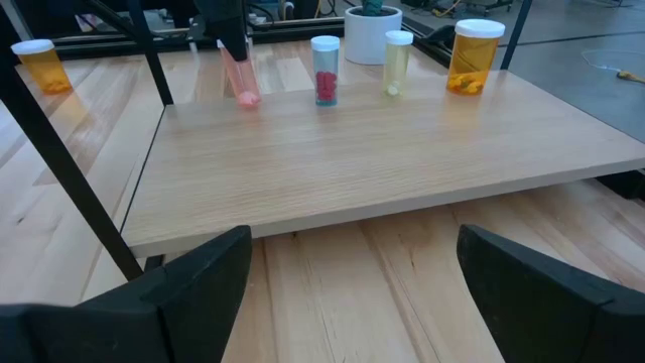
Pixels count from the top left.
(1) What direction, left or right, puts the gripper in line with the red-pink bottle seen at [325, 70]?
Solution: left
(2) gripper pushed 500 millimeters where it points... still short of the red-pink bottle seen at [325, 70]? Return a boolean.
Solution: false
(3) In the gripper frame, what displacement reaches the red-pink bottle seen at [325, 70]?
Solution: left 12 millimeters, up 47 millimeters and forward 251 millimeters
